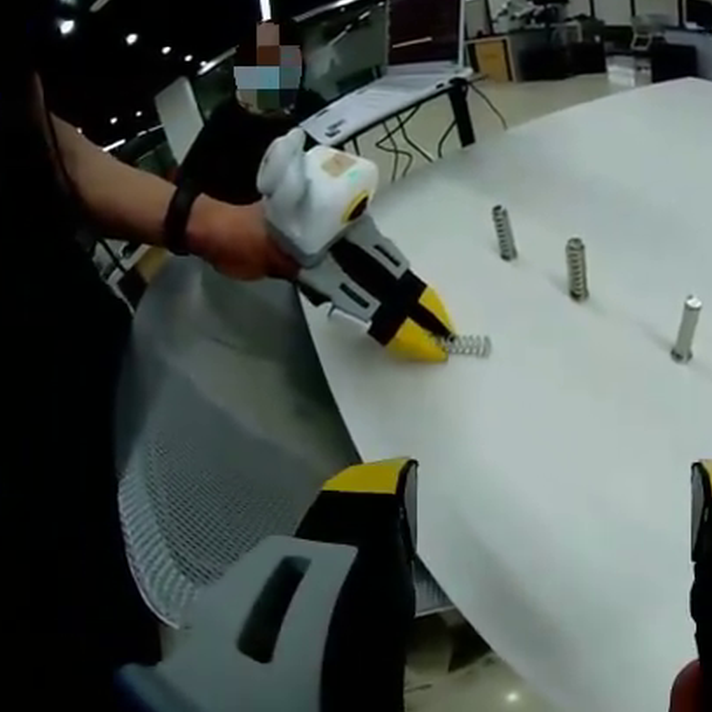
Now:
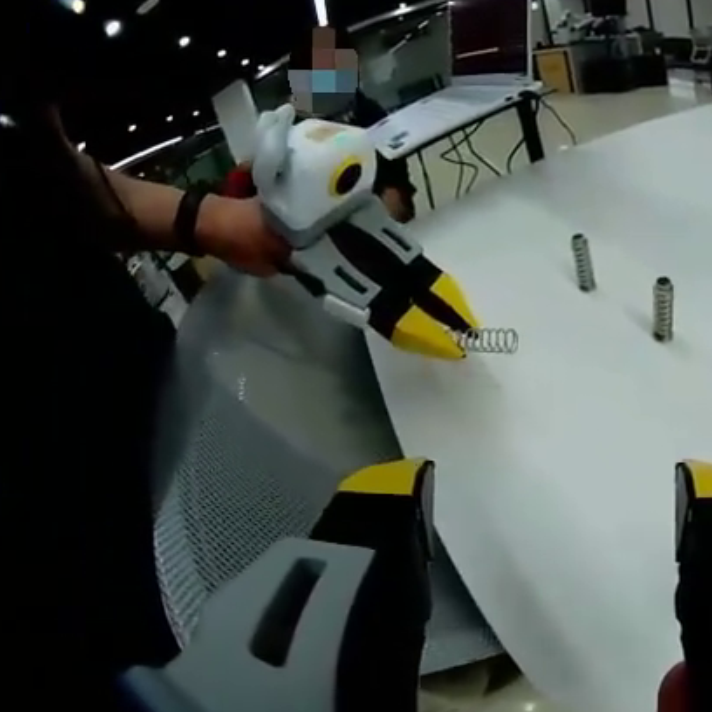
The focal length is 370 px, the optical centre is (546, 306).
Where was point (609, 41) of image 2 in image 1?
[550, 29]
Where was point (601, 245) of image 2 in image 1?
[523, 217]
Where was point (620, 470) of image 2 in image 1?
[542, 417]
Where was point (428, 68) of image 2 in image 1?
[368, 60]
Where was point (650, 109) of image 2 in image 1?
[585, 94]
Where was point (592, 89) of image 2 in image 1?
[531, 77]
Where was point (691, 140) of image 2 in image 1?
[618, 122]
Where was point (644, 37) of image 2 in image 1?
[585, 25]
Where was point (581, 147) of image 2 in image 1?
[512, 131]
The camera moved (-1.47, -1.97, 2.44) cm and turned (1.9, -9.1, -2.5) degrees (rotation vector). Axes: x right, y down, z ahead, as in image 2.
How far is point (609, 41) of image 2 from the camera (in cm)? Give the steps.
Match in image 1: (550, 29)
Lens distortion: too large to triangulate
Estimated depth ≈ 409.3 cm
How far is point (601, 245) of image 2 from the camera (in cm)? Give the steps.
Match in image 1: (523, 217)
Lens distortion: small
With the camera's turn undone = (523, 217) rotated by (-1.9, 9.1, 2.5) degrees = (585, 230)
Parallax in x = 585 − 601 = -16 px
Pixels from centre = 585 − 546 = 39 px
Depth = (focal length × move right − pixels from centre × move ahead) ÷ parallax = (370 × (-1.47) − 39 × 2.44) ÷ (-16) = (-543.9 − 95.16) ÷ (-16) = -639.06 ÷ (-16) = 39.9 cm
